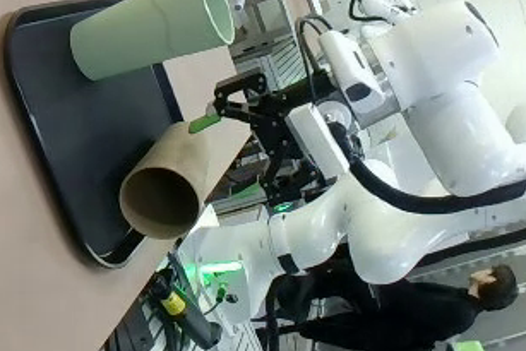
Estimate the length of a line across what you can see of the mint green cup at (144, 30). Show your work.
Physical span ~ 17.5 cm
Endpoints: (73, 56), (227, 0)
Span in the image = sqrt((227 - 73)**2 + (56 - 0)**2) = 164 px
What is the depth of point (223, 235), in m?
1.145
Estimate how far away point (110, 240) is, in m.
0.606
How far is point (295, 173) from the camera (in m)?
0.689
